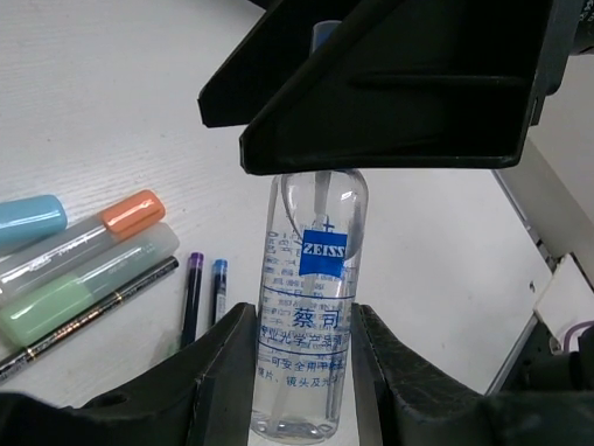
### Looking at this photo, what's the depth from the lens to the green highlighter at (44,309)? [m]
0.249 m

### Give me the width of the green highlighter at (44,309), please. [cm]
2.2 cm

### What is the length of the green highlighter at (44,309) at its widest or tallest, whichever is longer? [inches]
4.6 in

